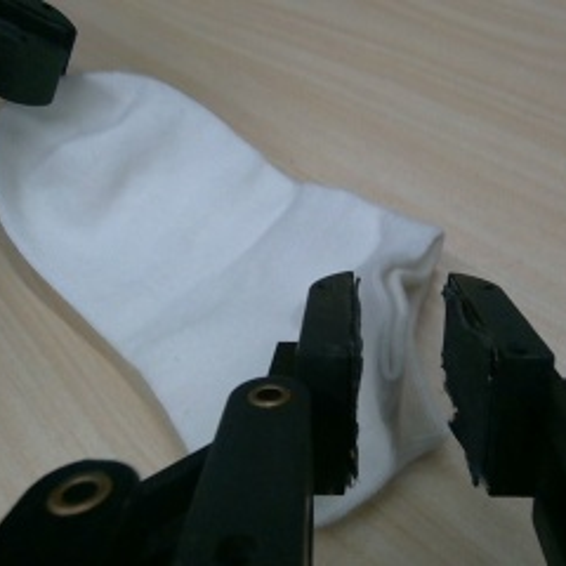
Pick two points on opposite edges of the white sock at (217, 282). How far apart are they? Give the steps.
Actual span ≈ 8.0 cm
Endpoints: (158, 395), (277, 170)
Apparent span = √((277 − 158)² + (395 − 170)²) = 255 px
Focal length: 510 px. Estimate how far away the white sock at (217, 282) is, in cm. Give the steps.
Distance = focal length × actual span / apparent span = 510 × 8.0 / 255 = 16.0 cm
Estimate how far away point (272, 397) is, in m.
0.072
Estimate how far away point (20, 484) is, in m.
0.141
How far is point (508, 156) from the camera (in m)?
0.182
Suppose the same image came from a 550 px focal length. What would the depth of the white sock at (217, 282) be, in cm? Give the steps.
Distance = focal length × actual span / apparent span = 550 × 8.0 / 255 = 17.3 cm
